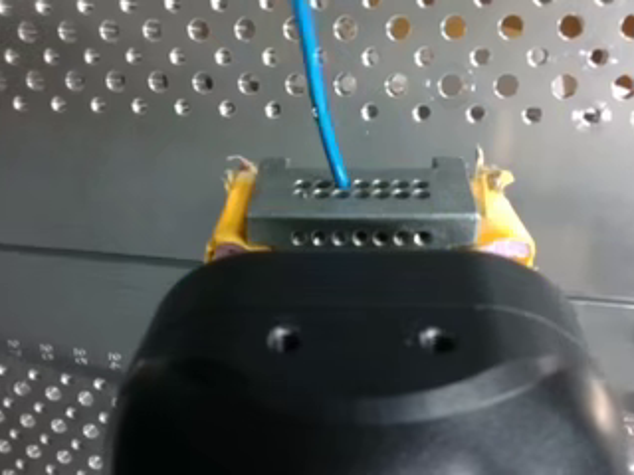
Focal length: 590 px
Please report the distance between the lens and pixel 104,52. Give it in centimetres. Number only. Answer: 25.4
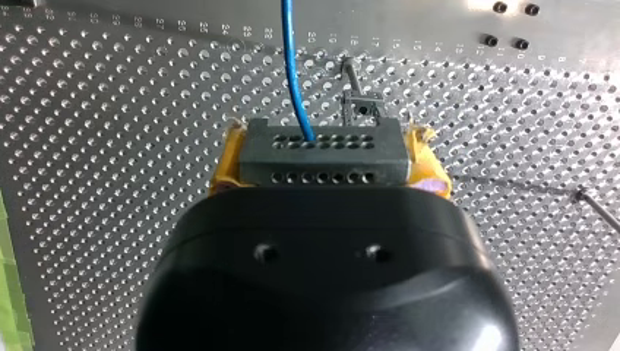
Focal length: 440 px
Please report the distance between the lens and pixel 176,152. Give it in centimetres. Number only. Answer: 46.8
